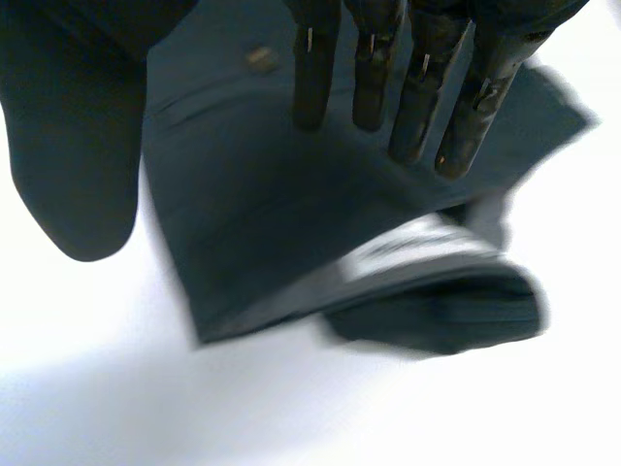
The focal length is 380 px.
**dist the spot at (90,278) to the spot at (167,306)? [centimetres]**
7.2 centimetres

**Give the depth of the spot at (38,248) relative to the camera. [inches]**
13.2 inches

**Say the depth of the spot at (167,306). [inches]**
13.8 inches

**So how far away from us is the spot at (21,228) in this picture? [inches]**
13.3 inches

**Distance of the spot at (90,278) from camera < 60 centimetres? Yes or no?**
yes

